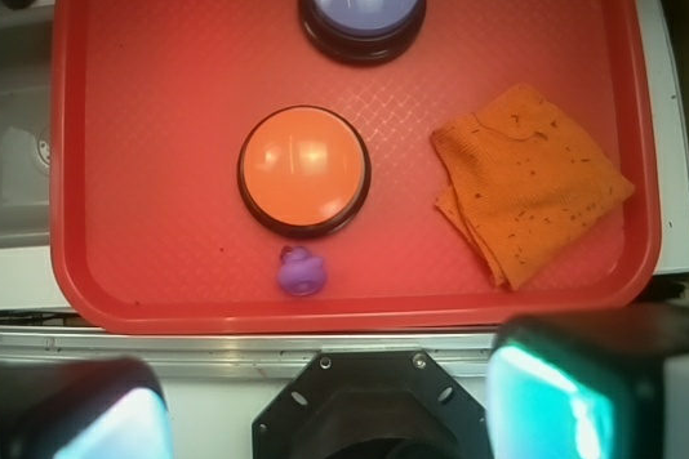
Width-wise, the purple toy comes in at 29 millimetres.
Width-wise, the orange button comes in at 80 millimetres.
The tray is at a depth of 282 millimetres.
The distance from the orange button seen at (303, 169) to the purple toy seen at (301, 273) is 64 millimetres.
